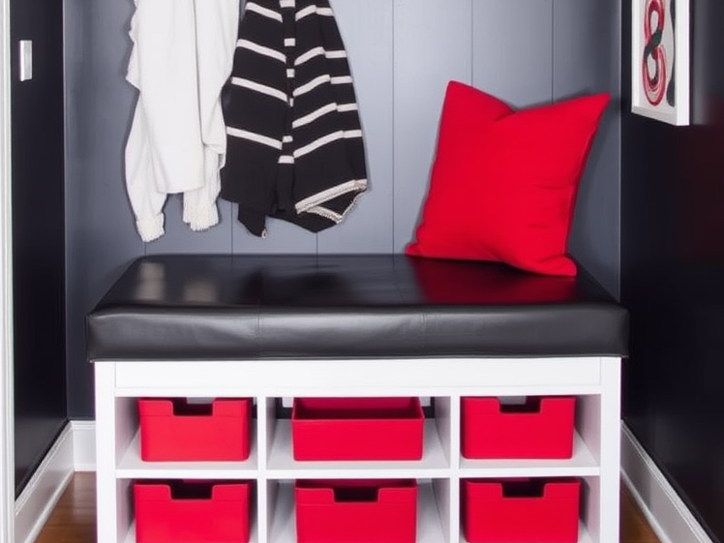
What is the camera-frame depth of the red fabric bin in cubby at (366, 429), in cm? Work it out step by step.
Edges: (291, 429), (423, 429)
True size parallel to the image plane ≈ 30.1 cm
Apparent size = 423 - 291 = 132 px
Focal length ≈ 1330 px
Distance = focal length · true size / apparent size = 1330 · 30.1 / 132 = 303.3 cm
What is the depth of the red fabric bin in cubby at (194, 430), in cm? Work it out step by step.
Edges: (139, 430), (251, 430)
True size parallel to the image plane ≈ 25.5 cm
Apparent size = 251 - 139 = 112 px
Distance = focal length · true size / apparent size = 1330 · 25.5 / 112 = 302.8 cm
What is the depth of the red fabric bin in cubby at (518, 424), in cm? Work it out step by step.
Edges: (461, 428), (575, 428)
True size parallel to the image plane ≈ 26.1 cm
Apparent size = 575 - 461 = 114 px
Distance = focal length · true size / apparent size = 1330 · 26.1 / 114 = 304.5 cm
